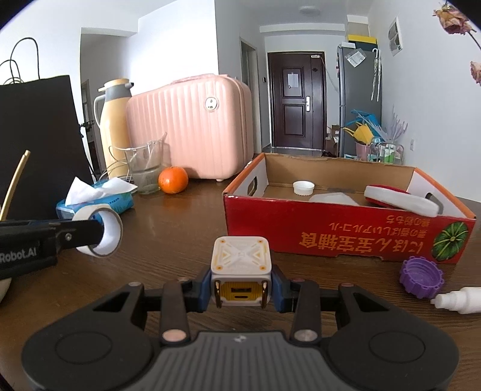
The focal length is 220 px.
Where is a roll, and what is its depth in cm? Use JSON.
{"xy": [114, 232], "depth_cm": 17.2}
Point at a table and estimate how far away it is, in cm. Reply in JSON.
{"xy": [168, 229], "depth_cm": 32.9}
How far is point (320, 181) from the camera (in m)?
0.423
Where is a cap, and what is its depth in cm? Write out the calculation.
Location: (304, 188)
Endpoints: (293, 188), (314, 188)
Span in the image = 314 - 293 = 21 px
True span ≈ 4.0 cm
Depth = focal length * true span / span in the image = 220 * 4.0 / 21 = 41.9 cm
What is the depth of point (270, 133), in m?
4.495
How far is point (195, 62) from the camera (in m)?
2.281
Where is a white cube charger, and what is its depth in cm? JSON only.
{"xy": [240, 271], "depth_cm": 12.6}
